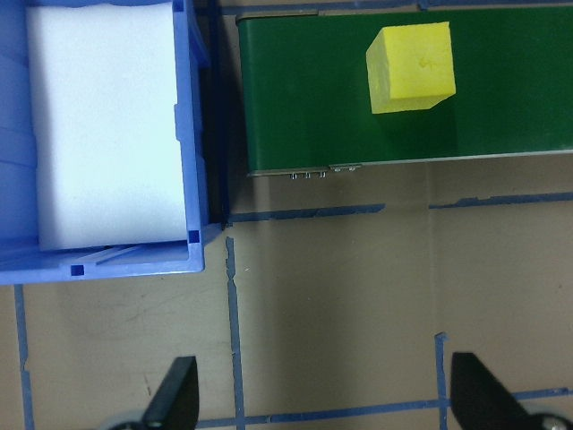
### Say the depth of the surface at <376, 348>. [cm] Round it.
I'd say 49 cm.

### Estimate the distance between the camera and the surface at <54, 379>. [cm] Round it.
Estimated at 49 cm.

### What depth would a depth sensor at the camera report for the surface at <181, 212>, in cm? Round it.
About 44 cm from the camera.

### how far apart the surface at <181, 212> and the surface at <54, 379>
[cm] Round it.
Somewhere around 26 cm.

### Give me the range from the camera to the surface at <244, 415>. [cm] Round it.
49 cm, roughly.

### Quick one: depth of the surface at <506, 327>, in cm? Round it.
Its depth is about 48 cm.

